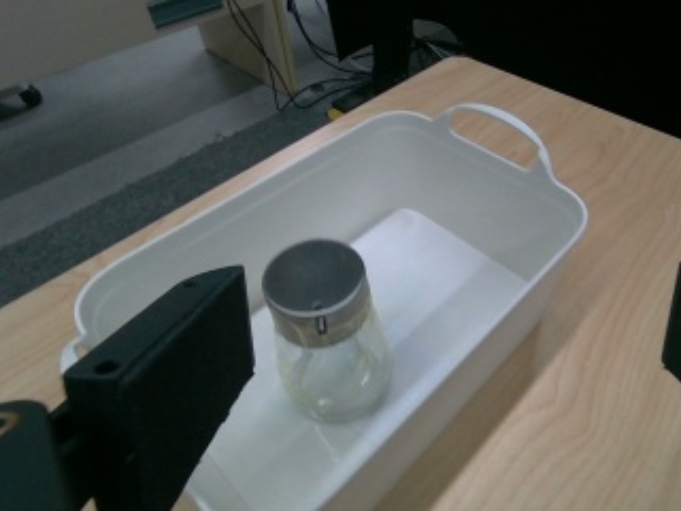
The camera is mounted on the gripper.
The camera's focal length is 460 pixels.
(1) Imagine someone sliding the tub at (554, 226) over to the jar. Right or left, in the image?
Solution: left
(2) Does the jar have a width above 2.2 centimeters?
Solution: Yes
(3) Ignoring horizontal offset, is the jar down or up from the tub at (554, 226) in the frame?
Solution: down
